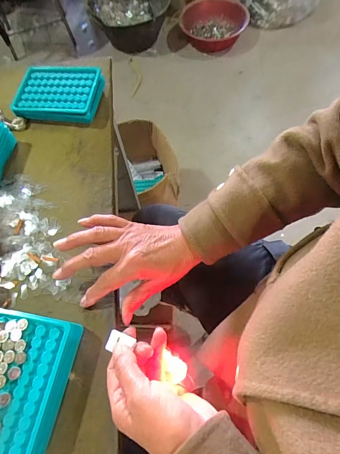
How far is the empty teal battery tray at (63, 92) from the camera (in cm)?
48.1
